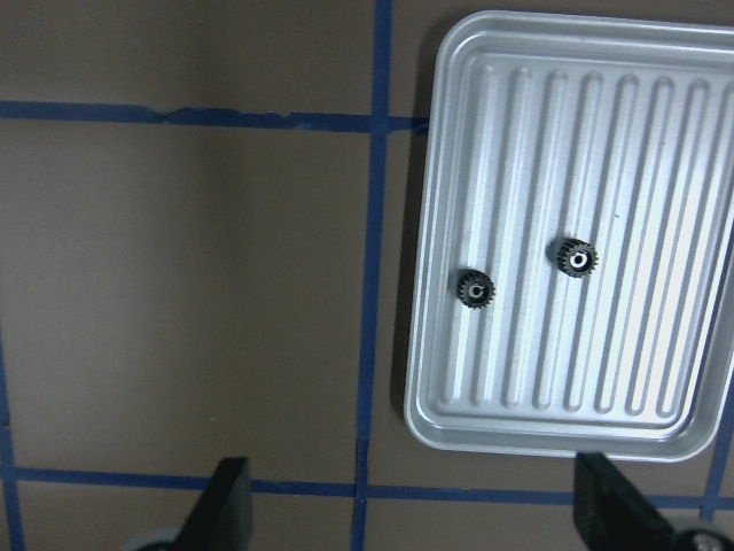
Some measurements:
**Question:** am I lined up on the gear at (475, 287) to within 3 cm
**Answer:** no

**Question:** What lateral correction lines the TCP up with the ribbed metal tray at (585, 129)? Answer in a sentence.
**Answer:** The off-center distance of the ribbed metal tray at (585, 129) from the gripper centerline is 11.1 cm to the right.

**Question:** How far ahead along the tool axis is the ribbed metal tray at (585, 129) from the TCP? Answer in a sentence.
**Answer:** Projected onto the approach axis, the distance from the fingertips to the ribbed metal tray at (585, 129) comes to 15.5 cm.

**Question:** Given the gripper's current pointing direction, how far ahead of the fingertips is the gear at (475, 287)? Answer in a sentence.
**Answer:** Counting only the direction the gripper points, the gear at (475, 287) is ahead of the jaw tips by 16.3 cm.

